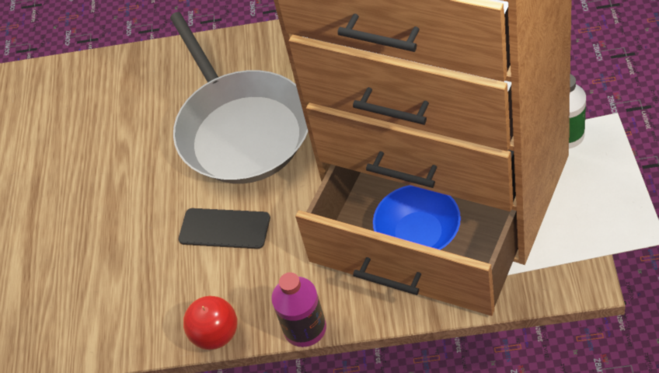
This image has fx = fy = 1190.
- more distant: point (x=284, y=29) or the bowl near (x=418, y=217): bowl near (x=418, y=217)
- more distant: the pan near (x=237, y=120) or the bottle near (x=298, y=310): pan
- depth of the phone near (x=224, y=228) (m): 1.95
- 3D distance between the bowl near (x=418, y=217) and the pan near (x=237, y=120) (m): 0.40
